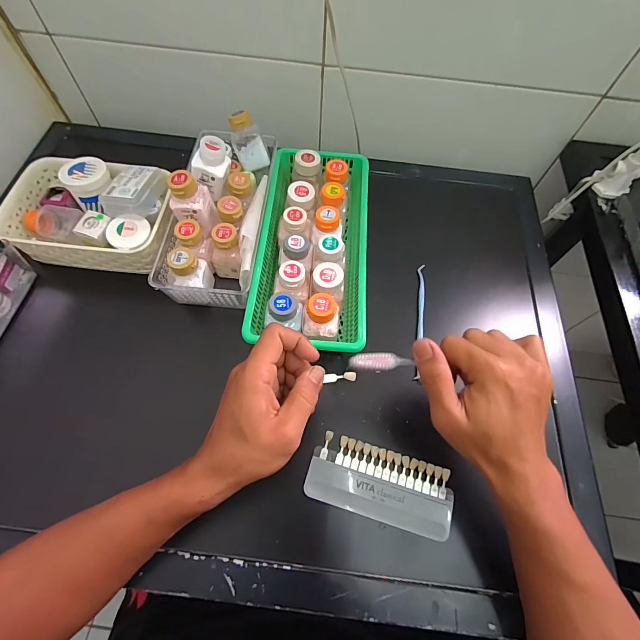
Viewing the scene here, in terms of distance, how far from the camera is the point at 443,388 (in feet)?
0.917

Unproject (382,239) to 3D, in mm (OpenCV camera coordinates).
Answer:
(155, -199, 859)

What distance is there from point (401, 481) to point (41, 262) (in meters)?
0.526

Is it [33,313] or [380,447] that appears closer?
[380,447]

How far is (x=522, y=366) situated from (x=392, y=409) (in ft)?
0.503

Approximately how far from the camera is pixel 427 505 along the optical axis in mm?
347

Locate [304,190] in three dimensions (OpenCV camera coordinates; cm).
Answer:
(-2.0, -16.5, 44.1)

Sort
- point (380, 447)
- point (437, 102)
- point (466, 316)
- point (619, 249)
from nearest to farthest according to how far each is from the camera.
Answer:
point (380, 447), point (619, 249), point (437, 102), point (466, 316)

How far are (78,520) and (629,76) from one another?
0.809m

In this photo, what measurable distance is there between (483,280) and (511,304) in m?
0.079

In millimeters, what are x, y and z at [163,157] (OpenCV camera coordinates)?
(-341, -354, 757)

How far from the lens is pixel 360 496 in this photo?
1.147 feet

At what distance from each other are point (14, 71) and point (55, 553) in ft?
2.230

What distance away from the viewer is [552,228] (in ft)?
2.393

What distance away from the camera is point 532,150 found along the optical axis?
57.8cm

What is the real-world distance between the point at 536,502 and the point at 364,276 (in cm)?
26.4

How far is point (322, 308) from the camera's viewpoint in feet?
1.195

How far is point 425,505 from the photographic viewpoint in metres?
0.347

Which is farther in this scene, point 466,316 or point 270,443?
point 466,316

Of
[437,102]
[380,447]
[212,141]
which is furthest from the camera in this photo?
[437,102]

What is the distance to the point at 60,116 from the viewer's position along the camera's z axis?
0.622 m

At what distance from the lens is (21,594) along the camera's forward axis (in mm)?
255

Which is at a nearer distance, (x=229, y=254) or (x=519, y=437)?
(x=519, y=437)
